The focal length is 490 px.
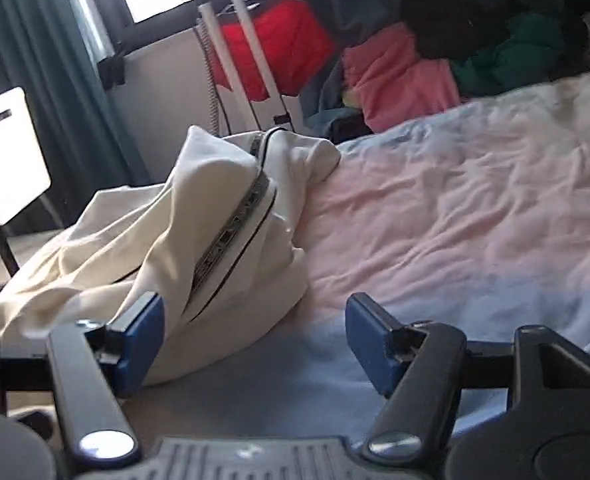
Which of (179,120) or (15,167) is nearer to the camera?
(15,167)

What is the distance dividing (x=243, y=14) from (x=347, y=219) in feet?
3.276

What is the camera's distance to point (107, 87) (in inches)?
70.48

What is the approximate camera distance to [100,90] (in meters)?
1.758

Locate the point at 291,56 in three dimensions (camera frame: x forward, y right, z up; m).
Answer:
(1.327, -0.006, 0.516)

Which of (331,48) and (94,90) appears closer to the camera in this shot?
(331,48)

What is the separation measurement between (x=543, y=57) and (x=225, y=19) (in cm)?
86.3

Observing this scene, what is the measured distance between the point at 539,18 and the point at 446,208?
35.51 inches

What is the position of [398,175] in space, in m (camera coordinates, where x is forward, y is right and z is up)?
(0.522, 0.113, 0.069)

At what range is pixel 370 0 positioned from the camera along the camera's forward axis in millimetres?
1444

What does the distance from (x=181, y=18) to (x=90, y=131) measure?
585 millimetres

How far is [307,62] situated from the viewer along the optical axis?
1.346m

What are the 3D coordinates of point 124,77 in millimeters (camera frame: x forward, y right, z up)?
(1780, -665, 633)

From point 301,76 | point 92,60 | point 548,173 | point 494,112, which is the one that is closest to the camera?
point 548,173

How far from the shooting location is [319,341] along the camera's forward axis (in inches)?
13.71

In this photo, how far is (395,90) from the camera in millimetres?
1232

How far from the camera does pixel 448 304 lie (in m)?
0.340

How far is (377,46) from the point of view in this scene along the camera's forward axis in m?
1.328

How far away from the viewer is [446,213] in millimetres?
443

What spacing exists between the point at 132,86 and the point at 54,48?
0.368m

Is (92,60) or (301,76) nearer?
(301,76)

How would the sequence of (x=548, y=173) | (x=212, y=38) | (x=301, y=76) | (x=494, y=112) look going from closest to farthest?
(x=548, y=173)
(x=494, y=112)
(x=212, y=38)
(x=301, y=76)

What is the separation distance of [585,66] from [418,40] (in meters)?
0.482
